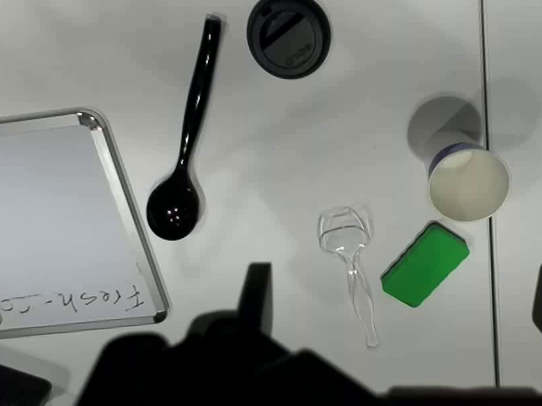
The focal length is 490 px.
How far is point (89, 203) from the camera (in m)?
0.564
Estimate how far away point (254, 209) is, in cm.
57.5
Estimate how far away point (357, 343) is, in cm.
67.3
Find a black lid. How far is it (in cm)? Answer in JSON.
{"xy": [288, 34], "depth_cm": 47.2}
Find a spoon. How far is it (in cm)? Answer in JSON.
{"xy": [194, 114], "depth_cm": 51.4}
